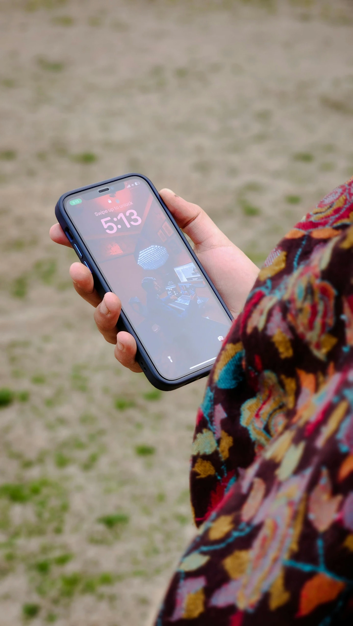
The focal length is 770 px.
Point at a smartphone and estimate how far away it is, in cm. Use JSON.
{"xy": [147, 275], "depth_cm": 49.7}
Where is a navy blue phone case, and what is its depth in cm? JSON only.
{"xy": [104, 286], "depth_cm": 48.8}
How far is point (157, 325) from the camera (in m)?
0.48
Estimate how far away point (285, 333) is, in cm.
32.6
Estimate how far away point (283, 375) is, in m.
0.33
